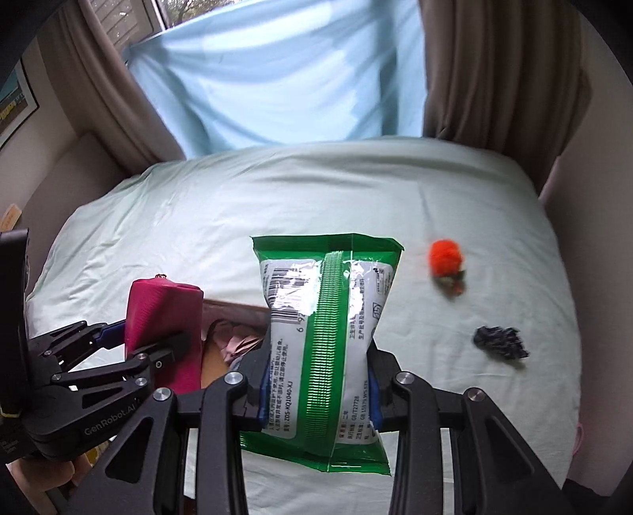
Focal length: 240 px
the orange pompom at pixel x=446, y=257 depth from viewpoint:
0.387 m
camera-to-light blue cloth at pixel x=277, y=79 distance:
0.687 m
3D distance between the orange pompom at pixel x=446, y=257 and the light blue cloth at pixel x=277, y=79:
0.841 m
